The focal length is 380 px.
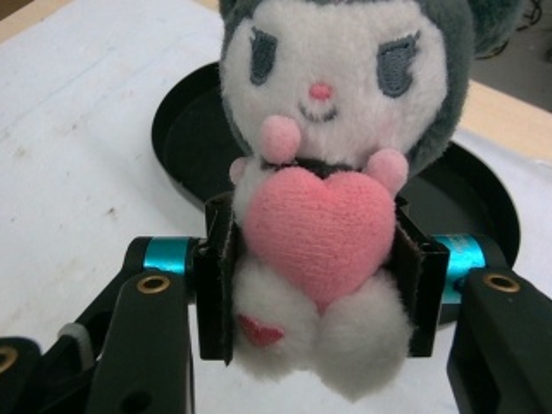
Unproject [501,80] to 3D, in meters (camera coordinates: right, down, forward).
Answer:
(0.804, -0.454, 1.360)

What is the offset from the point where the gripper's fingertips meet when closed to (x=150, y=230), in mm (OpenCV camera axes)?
(-104, 12, 181)

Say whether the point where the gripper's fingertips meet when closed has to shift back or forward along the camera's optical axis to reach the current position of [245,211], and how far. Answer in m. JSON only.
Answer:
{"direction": "back", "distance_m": 0.031}

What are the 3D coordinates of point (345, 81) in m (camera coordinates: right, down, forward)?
(0.014, -0.025, 0.076)

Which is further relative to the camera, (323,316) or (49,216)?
(49,216)

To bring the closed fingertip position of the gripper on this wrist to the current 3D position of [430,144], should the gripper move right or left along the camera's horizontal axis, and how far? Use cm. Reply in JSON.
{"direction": "right", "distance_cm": 2.9}

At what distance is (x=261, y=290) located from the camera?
3.10 inches

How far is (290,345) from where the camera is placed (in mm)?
80

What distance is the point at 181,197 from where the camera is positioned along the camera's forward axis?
0.307m

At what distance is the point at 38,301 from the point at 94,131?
0.163 metres

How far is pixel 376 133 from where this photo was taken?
0.080 m

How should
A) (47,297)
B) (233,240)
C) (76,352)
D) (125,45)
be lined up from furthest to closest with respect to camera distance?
(125,45), (47,297), (233,240), (76,352)

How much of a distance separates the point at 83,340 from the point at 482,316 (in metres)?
0.069

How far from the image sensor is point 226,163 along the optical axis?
322 millimetres

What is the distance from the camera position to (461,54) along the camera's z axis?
0.253 feet

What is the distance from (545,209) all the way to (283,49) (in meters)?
0.293

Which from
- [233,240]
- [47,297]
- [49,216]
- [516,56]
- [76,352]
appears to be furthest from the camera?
[516,56]

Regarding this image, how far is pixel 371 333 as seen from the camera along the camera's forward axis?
7.6 centimetres

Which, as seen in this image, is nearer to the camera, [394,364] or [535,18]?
[394,364]

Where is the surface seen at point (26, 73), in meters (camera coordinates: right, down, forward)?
(-0.278, -0.149, 0.405)

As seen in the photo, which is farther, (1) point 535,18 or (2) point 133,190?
(1) point 535,18

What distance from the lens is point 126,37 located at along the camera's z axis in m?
0.422

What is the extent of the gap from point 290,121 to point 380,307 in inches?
1.68

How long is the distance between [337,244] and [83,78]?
413 millimetres

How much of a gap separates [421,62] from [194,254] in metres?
0.060

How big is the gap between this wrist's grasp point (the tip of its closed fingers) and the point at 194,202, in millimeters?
196

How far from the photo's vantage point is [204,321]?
0.079m
